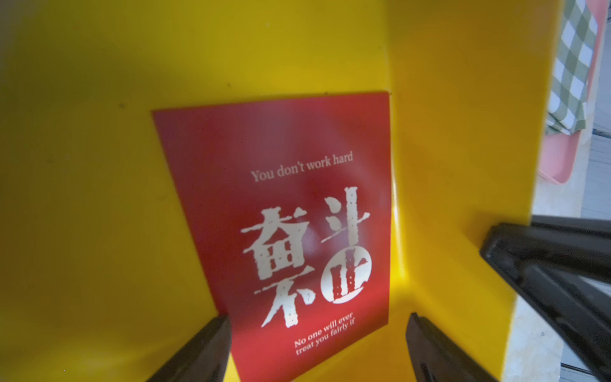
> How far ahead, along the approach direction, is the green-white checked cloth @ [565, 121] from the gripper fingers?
24.5cm
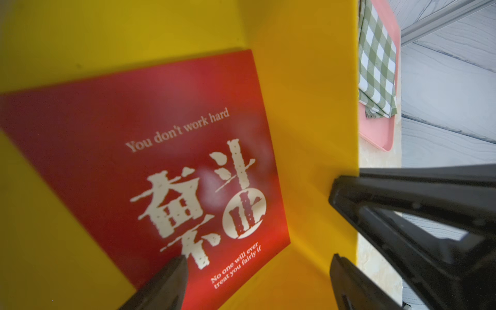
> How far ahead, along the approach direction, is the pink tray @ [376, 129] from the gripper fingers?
28.7cm
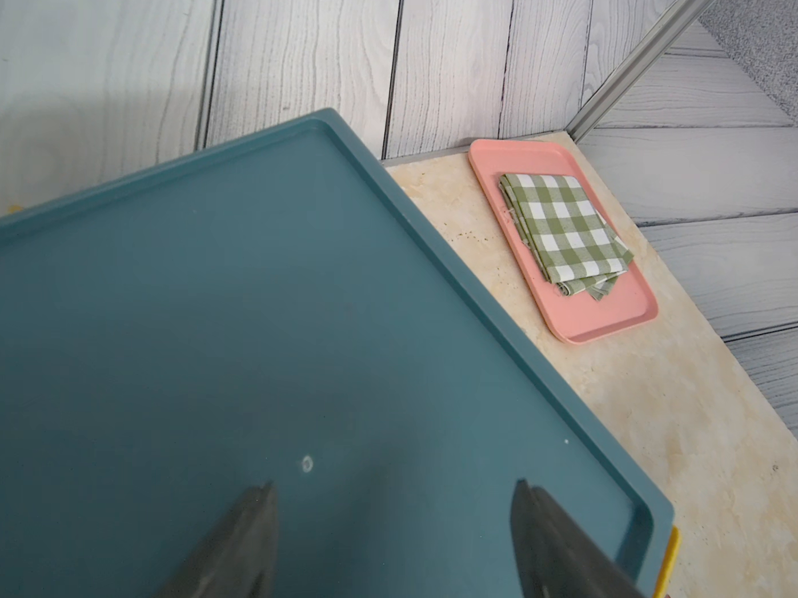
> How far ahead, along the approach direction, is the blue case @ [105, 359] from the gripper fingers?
2.0cm
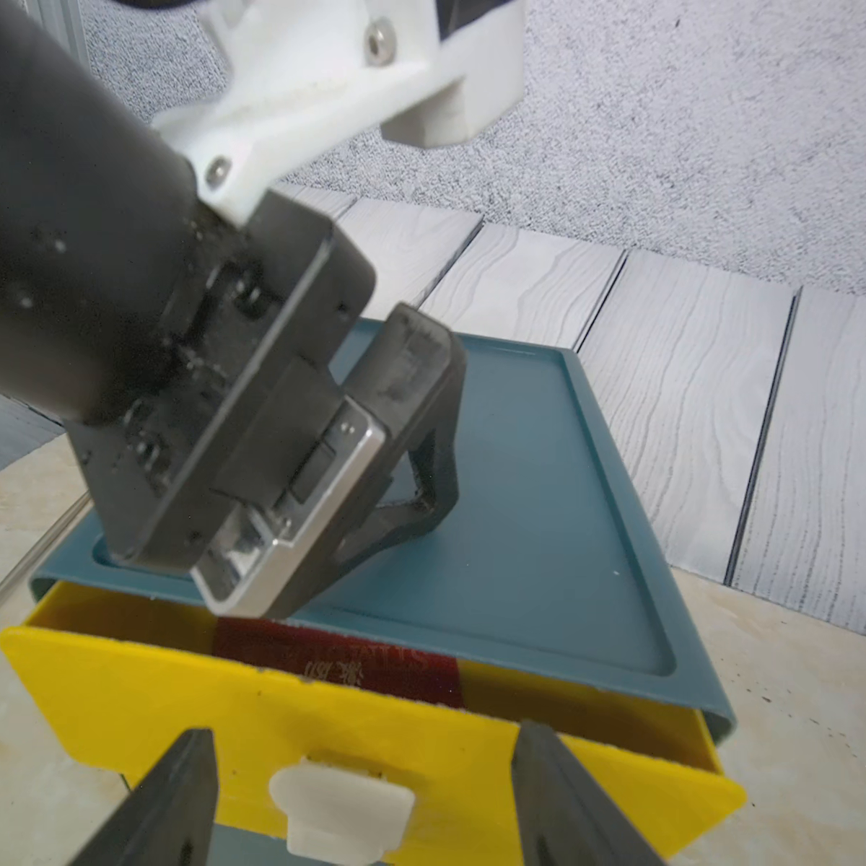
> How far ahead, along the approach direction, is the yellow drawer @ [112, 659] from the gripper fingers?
2.6cm
